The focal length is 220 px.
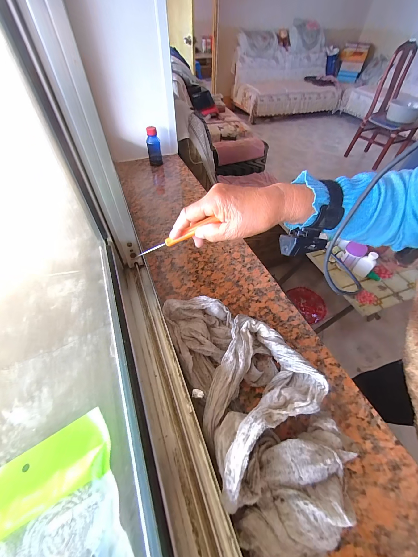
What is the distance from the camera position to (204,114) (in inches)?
86.39

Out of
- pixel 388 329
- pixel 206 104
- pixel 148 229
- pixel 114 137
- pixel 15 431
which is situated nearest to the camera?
pixel 15 431

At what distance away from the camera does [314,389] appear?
10.15 inches

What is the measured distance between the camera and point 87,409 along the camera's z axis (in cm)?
26.9

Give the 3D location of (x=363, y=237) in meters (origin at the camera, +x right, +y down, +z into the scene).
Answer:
(0.226, -0.061, 0.324)

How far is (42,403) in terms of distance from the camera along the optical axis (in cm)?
27.4

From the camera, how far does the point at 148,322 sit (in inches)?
12.91

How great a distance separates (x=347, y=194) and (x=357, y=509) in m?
0.35

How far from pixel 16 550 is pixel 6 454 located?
94 millimetres

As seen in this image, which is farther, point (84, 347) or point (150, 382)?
point (84, 347)

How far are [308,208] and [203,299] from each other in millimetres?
186

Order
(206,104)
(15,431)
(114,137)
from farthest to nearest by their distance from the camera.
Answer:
(206,104) → (114,137) → (15,431)

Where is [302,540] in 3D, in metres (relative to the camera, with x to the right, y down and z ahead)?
(0.079, 0.222, 0.188)

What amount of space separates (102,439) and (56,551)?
0.251 feet

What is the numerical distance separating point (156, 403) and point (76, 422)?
88 millimetres

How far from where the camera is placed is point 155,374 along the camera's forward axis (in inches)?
11.08

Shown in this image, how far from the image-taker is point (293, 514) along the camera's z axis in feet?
0.64

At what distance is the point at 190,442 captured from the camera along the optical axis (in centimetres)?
23.9

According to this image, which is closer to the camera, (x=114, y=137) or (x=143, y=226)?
(x=143, y=226)

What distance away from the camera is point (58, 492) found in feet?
0.68

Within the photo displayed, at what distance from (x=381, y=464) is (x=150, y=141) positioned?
32.56 inches

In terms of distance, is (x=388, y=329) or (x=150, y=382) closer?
(x=150, y=382)

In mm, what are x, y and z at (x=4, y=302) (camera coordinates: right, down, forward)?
(-344, 40, 371)
